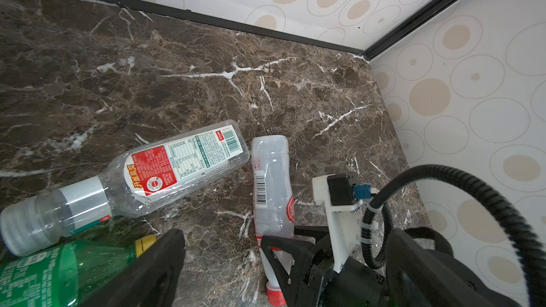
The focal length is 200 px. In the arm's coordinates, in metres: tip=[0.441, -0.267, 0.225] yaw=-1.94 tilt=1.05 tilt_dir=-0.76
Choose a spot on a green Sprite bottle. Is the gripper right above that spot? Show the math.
Green Sprite bottle: pixel (54, 277)
Where the gripper would land: (191, 236)
Error right in the picture: about -0.100 m
Error up in the picture: about -0.024 m
Picture right, in the arm's axes = (cos(yaw), sin(yaw)) = (cos(-1.94), sin(-1.94)) = (-0.361, -0.933)
Picture up, in the arm's axes = (-sin(yaw), cos(yaw)) = (0.933, -0.361)
Move = error right * picture right + error up * picture up = -0.100 * (-0.361, -0.933) + (-0.024) * (0.933, -0.361) = (0.014, 0.102) m
New position = tip + move = (0.441, -0.267) + (0.014, 0.102) = (0.455, -0.165) m
Length of the move = sqrt(0.014^2 + 0.102^2) = 0.103 m
Lined up (within 0.02 m)? 0.103 >= 0.02, so no
